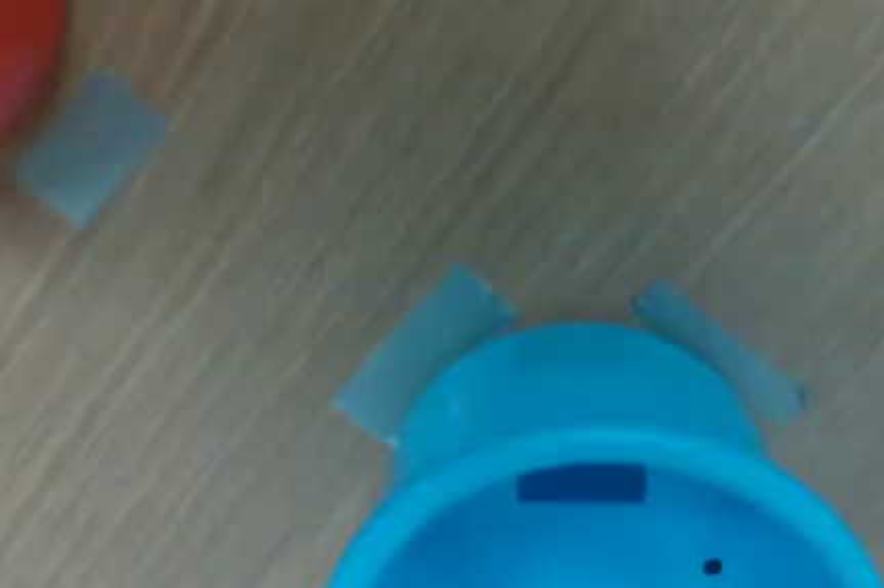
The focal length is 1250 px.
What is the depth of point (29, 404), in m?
0.284
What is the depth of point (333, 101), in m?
0.258
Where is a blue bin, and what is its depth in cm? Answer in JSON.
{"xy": [679, 566], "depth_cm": 28.1}
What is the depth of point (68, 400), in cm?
28.3
